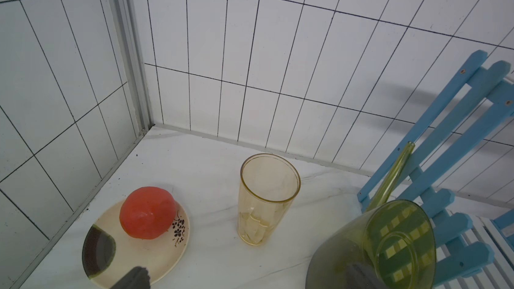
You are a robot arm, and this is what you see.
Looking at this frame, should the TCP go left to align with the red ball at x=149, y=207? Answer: yes
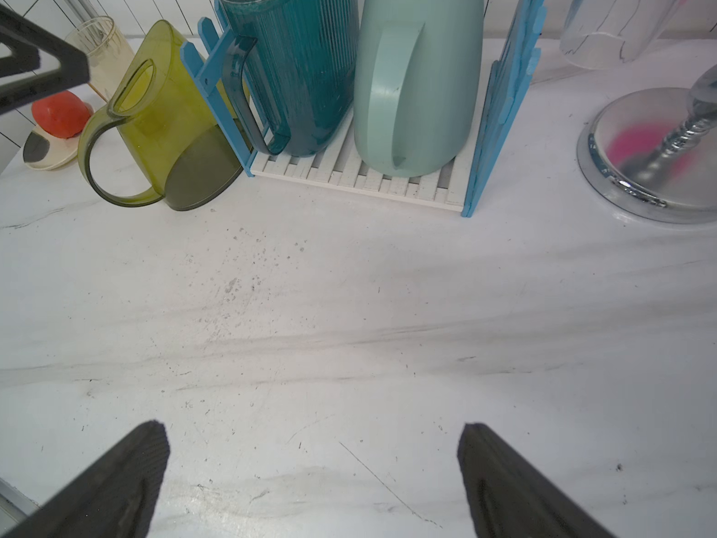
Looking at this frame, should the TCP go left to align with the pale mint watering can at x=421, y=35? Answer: no
